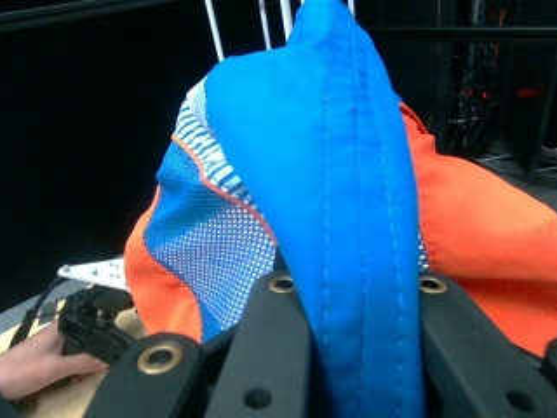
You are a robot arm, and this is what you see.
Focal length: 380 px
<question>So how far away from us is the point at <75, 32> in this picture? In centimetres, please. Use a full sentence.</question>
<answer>The camera is separated from the point at <75, 32> by 112.3 centimetres.</answer>
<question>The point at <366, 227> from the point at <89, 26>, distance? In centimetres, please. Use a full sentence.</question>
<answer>The real-world distance between the point at <366, 227> and the point at <89, 26> is approximately 132.6 centimetres.</answer>
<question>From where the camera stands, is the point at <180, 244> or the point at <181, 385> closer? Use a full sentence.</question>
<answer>Between the point at <180, 244> and the point at <181, 385>, the one more in the foreground is the point at <181, 385>.</answer>
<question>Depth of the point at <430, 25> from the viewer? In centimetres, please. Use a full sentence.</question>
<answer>The camera is separated from the point at <430, 25> by 150.8 centimetres.</answer>
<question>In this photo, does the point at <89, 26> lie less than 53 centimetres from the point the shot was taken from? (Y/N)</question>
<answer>N</answer>
